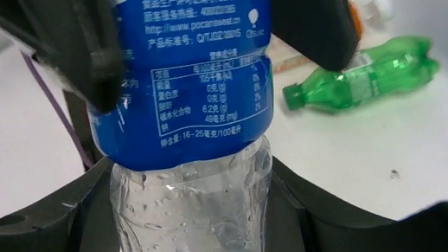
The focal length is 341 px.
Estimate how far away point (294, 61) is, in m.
0.429
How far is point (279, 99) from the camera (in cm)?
44.0
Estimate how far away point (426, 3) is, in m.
0.435
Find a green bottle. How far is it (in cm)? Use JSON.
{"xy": [363, 79], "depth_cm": 35.5}
